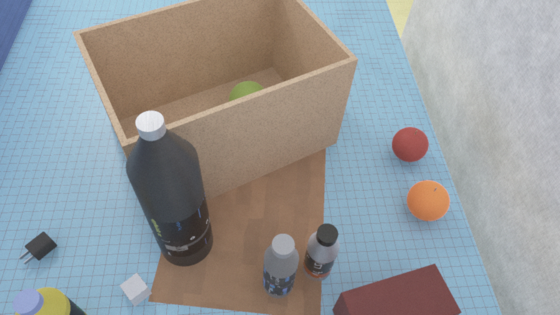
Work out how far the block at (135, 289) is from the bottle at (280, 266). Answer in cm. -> 22.9
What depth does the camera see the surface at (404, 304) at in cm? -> 58.1
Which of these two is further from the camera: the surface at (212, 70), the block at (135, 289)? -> surface at (212, 70)
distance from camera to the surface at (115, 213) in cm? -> 73.4
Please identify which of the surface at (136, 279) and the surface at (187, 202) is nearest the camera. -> surface at (187, 202)
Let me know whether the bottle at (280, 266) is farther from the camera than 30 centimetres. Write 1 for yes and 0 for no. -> 1
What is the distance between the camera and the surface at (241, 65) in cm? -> 91.2
